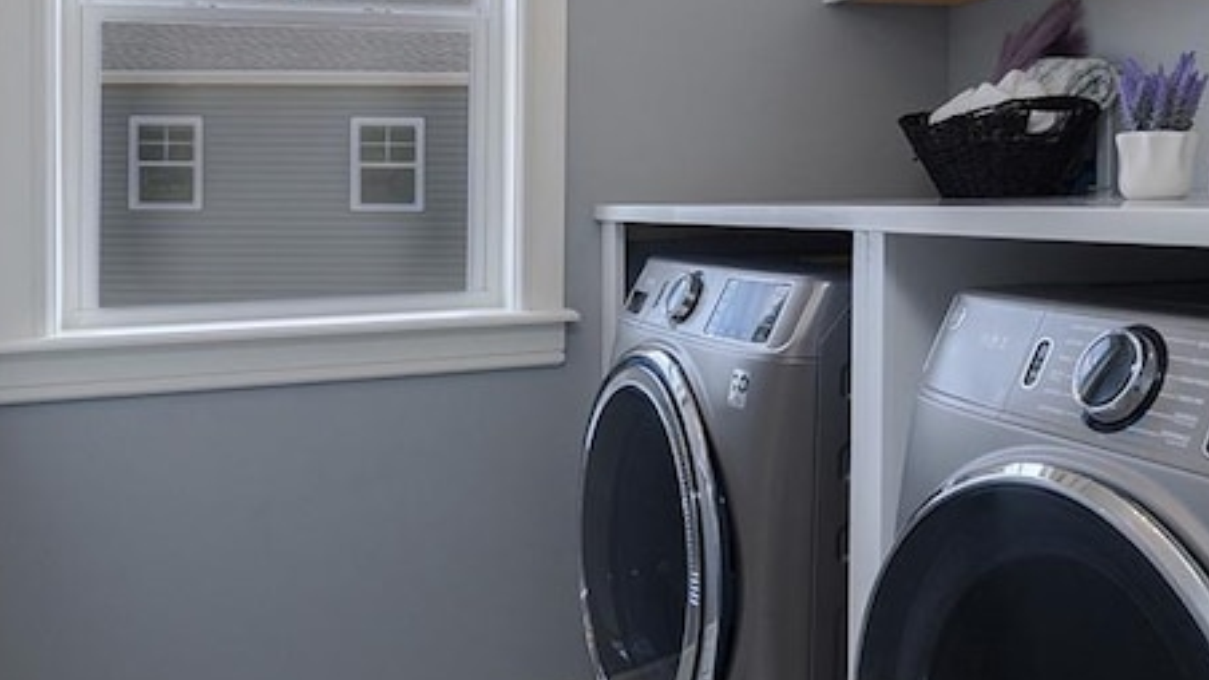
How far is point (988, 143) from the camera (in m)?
2.020
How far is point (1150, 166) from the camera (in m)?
1.752
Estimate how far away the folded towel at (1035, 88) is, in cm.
220.1
